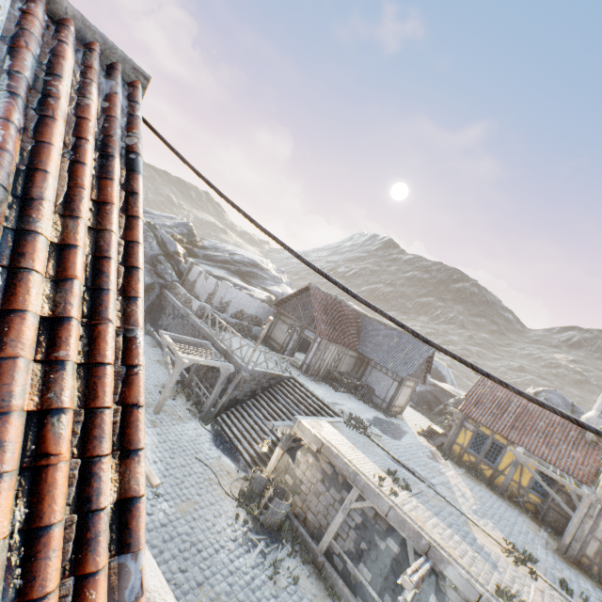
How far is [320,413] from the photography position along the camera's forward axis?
16.8 meters

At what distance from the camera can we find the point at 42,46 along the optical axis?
6.78ft

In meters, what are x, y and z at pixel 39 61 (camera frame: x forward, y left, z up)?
(2.00, 1.74, 1.59)

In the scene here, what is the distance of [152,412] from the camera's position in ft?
47.1

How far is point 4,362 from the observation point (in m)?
1.26

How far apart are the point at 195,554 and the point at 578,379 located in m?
102

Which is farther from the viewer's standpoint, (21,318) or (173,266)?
(173,266)

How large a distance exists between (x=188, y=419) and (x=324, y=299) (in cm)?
1268

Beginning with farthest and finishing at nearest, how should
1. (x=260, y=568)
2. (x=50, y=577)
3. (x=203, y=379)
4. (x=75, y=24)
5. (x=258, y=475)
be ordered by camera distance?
(x=203, y=379) → (x=258, y=475) → (x=260, y=568) → (x=75, y=24) → (x=50, y=577)

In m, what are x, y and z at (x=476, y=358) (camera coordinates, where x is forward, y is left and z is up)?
(77.44, -45.13, -14.88)

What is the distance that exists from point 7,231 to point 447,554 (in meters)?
12.2

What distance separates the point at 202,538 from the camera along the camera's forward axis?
9430mm

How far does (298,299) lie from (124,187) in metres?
21.5

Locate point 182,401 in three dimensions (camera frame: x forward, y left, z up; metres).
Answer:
(16.66, 6.53, -5.54)

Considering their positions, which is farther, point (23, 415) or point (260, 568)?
point (260, 568)

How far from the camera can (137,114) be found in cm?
258

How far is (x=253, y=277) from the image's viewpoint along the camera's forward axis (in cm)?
3778

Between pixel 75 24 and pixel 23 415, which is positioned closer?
pixel 23 415

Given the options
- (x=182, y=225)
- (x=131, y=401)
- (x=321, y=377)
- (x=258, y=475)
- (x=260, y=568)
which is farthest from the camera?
(x=182, y=225)

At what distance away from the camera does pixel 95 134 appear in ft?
7.14

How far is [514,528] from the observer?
13.4 metres

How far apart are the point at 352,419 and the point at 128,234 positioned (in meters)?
16.7

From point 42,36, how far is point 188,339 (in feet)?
53.3
